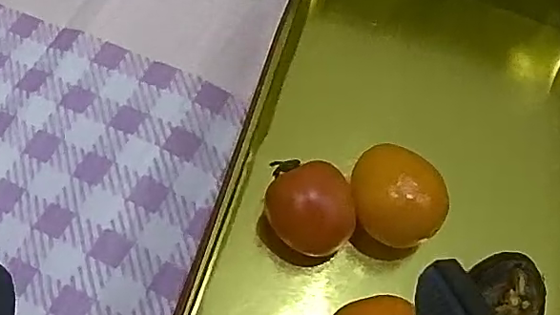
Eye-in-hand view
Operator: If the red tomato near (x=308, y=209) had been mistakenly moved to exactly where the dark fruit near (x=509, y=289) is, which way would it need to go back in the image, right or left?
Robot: left
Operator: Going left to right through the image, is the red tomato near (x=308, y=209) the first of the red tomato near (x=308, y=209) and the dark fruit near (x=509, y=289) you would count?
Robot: yes
